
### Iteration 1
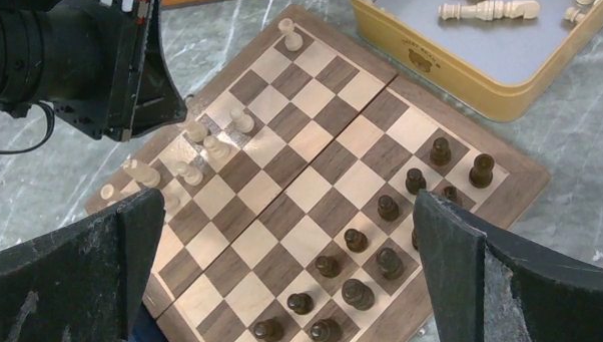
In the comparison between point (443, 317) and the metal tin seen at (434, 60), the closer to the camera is point (443, 317).
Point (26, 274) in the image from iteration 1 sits 8.1 centimetres from the camera.
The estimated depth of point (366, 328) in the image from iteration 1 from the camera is 30.9 centimetres.

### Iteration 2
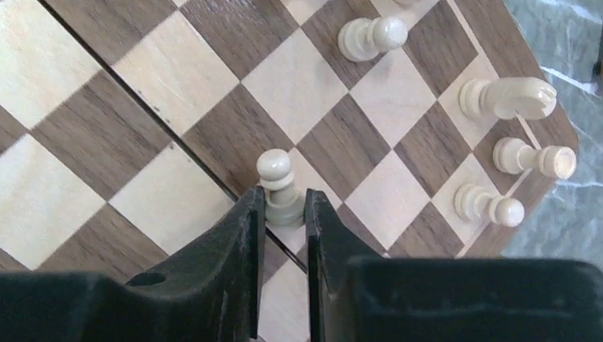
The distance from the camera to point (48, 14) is 12.4 centimetres.
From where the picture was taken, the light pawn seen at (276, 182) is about 14.3 centimetres away.
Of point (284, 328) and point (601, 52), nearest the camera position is point (284, 328).
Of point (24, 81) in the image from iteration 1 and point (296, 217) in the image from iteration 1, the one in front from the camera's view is point (24, 81) in the image from iteration 1.
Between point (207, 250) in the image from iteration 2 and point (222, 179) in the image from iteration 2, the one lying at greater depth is point (222, 179) in the image from iteration 2.
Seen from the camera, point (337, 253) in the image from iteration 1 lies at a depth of 33.3 centimetres.
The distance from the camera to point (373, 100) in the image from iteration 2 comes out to 17.0 centimetres.
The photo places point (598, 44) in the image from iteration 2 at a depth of 25.2 centimetres.
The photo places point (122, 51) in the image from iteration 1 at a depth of 25.7 centimetres.
